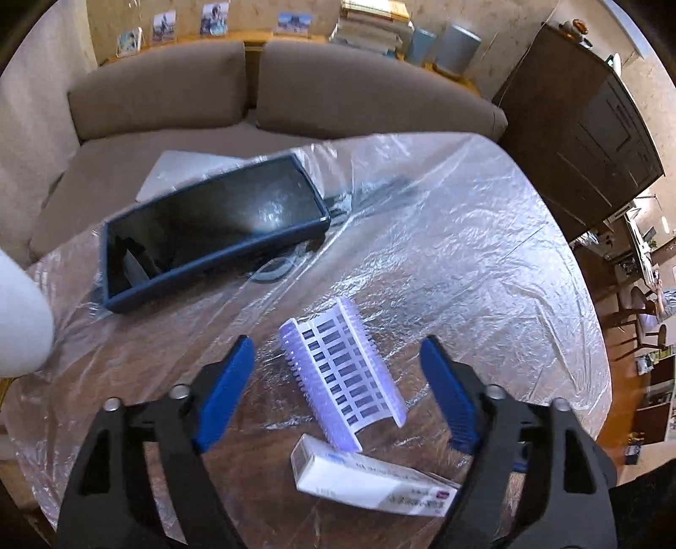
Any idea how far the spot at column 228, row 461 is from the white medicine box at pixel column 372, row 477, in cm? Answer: ~8 cm
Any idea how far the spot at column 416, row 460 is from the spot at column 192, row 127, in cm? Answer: ~115 cm
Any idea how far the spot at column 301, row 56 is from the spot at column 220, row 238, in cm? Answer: ~83 cm
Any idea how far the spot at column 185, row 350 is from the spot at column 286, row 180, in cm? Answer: ~13 cm
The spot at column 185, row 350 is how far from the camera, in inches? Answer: That's 5 in.
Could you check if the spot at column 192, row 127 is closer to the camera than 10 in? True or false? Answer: False
